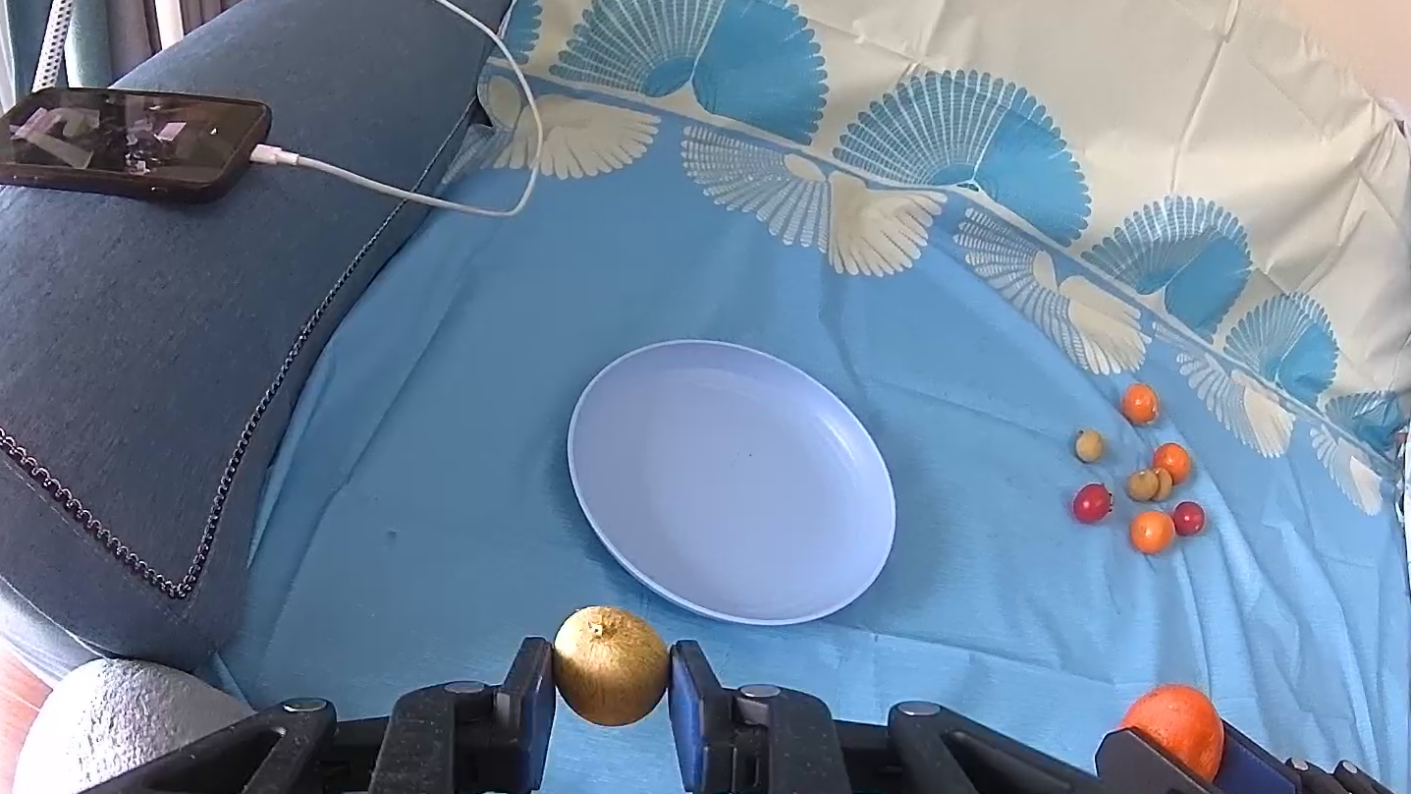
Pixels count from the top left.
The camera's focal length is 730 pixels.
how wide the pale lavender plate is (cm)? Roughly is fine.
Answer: 19 cm
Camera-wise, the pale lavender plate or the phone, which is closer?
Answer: the phone
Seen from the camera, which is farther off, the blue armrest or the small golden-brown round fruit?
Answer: the blue armrest
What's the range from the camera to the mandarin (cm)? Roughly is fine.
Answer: 15 cm
